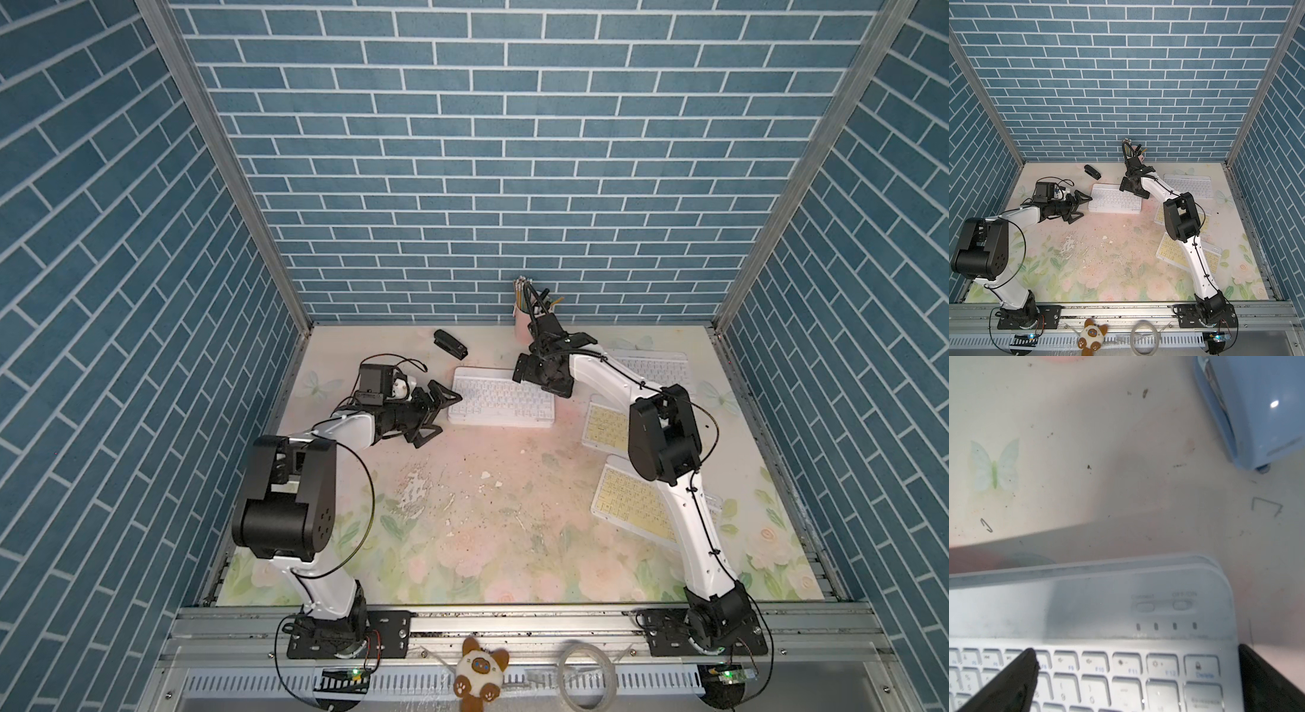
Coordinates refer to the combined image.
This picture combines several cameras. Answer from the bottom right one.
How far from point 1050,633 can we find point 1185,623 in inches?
2.67

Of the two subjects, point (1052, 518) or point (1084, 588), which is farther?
point (1052, 518)

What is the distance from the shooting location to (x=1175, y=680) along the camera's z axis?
8.8 centimetres

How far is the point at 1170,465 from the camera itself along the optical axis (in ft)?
0.347

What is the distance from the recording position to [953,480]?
0.492ft

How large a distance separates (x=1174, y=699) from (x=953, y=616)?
131 mm

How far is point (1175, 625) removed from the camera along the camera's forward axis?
0.085 metres

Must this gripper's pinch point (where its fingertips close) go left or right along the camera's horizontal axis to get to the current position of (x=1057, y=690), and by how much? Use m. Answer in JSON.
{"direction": "left", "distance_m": 0.039}

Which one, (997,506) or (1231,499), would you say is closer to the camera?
(1231,499)

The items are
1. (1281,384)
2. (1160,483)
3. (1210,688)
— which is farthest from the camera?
(1160,483)

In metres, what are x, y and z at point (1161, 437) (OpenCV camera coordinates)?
(0.019, -0.047, 0.107)

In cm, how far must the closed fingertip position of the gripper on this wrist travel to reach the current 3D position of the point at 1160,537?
5.6

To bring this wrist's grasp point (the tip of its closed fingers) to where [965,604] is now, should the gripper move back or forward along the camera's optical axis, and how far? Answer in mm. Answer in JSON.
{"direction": "forward", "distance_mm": 22}

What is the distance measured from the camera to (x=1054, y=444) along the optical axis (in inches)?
4.91

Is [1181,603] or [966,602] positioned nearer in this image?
[1181,603]

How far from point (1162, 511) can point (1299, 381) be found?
6.6cm

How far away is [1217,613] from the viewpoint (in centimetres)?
8.0

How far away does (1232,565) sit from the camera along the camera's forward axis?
0.100 meters

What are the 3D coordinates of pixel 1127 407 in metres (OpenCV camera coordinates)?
(0.000, -0.064, 0.111)

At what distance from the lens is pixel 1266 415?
0.065 metres

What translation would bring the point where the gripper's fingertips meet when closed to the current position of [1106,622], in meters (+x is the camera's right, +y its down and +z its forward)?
(-0.012, -0.014, 0.001)

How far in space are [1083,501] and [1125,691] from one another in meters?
0.096

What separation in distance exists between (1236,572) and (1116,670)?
75 mm

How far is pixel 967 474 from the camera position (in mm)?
146

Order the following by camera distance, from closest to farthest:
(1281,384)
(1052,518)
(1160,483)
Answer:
(1281,384), (1160,483), (1052,518)

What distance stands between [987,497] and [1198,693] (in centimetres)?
16.7

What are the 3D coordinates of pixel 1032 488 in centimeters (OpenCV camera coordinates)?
(-6.1, -2.7, 13.1)
